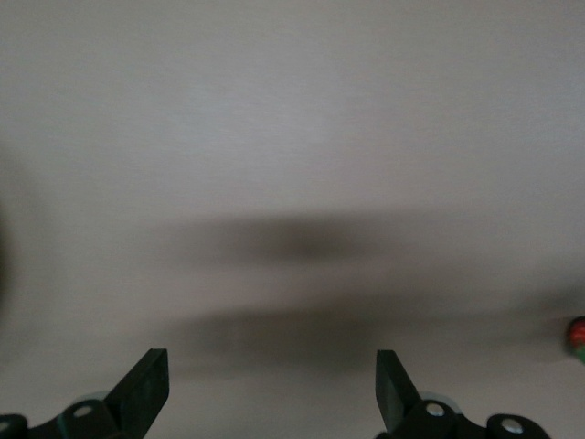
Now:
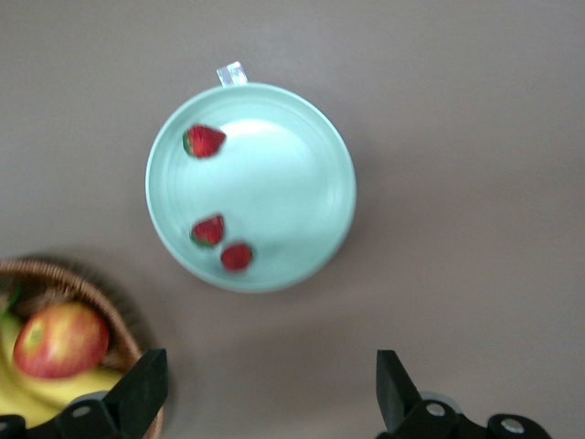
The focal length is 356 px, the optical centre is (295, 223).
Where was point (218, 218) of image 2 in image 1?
out of view
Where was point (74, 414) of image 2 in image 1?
on the gripper
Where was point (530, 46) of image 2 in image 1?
[314, 123]
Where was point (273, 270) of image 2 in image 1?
out of view
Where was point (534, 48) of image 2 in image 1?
[319, 127]
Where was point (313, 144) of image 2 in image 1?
out of view
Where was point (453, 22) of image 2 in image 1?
[198, 63]
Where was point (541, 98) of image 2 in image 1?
[328, 202]
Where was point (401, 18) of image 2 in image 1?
[116, 41]
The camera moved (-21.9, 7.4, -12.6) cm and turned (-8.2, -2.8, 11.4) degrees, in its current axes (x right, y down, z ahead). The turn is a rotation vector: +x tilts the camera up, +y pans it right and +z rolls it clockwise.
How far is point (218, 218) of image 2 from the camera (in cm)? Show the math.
Match in image 1: out of view, so can't triangulate
Depth ≈ 35.8 cm
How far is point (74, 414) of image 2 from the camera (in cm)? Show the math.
Match in image 1: it moves with the camera, so can't triangulate
Depth ≈ 10.0 cm
